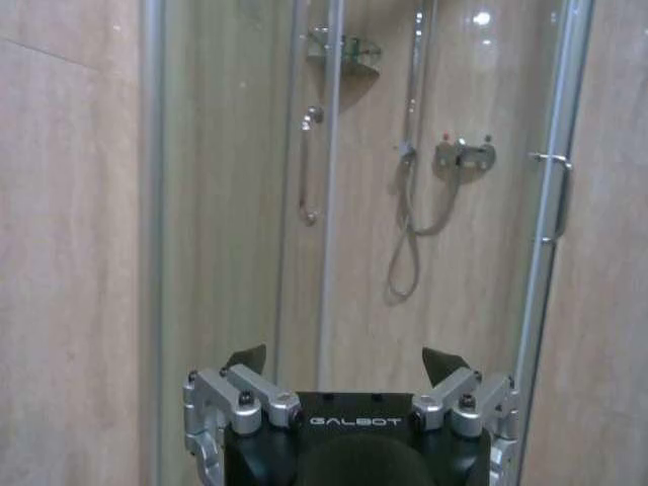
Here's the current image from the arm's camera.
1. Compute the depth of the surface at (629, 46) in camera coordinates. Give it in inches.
Depth: 39.1 in.
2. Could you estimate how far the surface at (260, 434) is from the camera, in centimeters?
The depth is 13.3 cm.
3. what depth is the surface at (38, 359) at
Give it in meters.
Roughly 0.649 m.
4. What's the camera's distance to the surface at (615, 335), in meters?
Its depth is about 1.031 m.
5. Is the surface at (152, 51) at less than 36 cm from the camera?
no
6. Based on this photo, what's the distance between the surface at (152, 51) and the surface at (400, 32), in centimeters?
About 90.5 cm apart.
